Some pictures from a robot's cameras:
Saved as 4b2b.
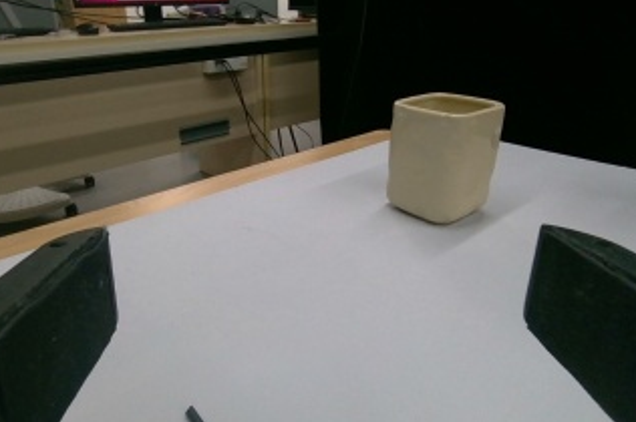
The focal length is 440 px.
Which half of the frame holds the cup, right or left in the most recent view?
Right
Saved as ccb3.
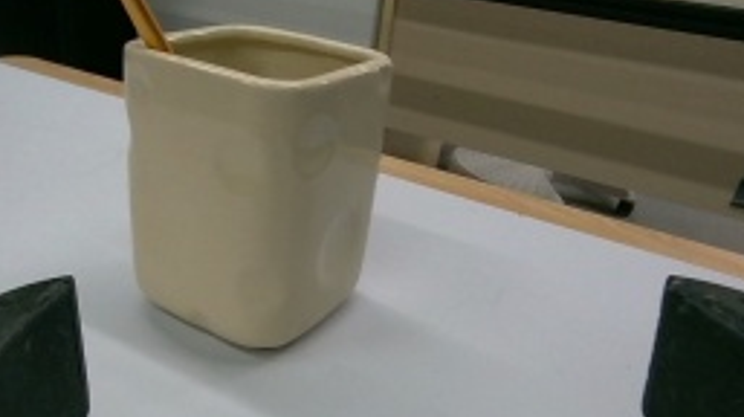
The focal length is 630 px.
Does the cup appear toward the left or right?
Left
